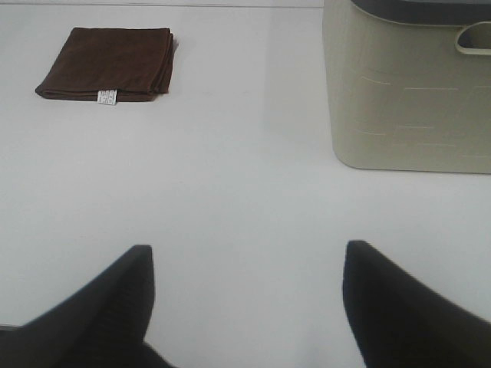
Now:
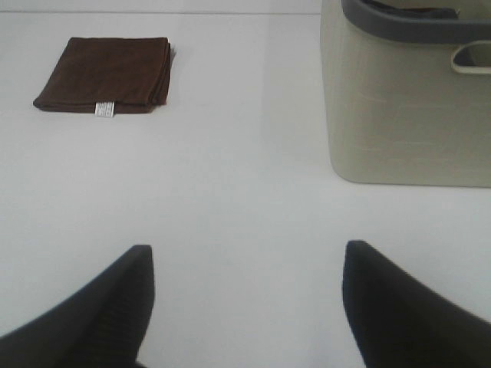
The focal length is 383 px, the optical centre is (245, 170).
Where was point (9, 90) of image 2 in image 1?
[11, 79]
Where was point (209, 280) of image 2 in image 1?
[211, 264]
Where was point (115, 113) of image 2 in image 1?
[117, 101]
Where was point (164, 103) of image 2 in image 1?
[166, 91]
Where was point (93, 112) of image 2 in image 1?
[95, 100]
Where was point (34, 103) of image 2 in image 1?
[36, 91]
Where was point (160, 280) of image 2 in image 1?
[162, 263]
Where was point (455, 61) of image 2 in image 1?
[459, 43]
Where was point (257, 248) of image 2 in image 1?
[259, 233]
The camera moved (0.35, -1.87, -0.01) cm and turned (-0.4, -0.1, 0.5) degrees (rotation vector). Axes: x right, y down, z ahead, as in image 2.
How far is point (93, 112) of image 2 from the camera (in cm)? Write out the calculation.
Same point in image 1: (95, 100)
Lens distortion: small
Corrected for the turn = (95, 100) rotated by (0.4, 0.1, -0.5) degrees = (95, 99)
Parallax in y = 99 - 112 = -13 px
Pixels from centre = 99 - 170 = -71 px
Depth = (focal length · move down - pixels from centre · move ahead) / parallax = (383 · (-1.87) - (-71) · (-0.01)) / (-13) = (-716.21 - 0.71) / (-13) = -716.92 / (-13) = 55.1 cm
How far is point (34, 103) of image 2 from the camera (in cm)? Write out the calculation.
Same point in image 1: (36, 91)
Lens distortion: small
Corrected for the turn = (36, 91) rotated by (0.4, 0.1, -0.5) degrees = (36, 90)
Parallax in y = 90 - 103 = -13 px
Pixels from centre = 90 - 170 = -80 px
Depth = (focal length · move down - pixels from centre · move ahead) / parallax = (383 · (-1.87) - (-80) · (-0.01)) / (-13) = (-716.21 - 0.8) / (-13) = -717.01 / (-13) = 55.2 cm
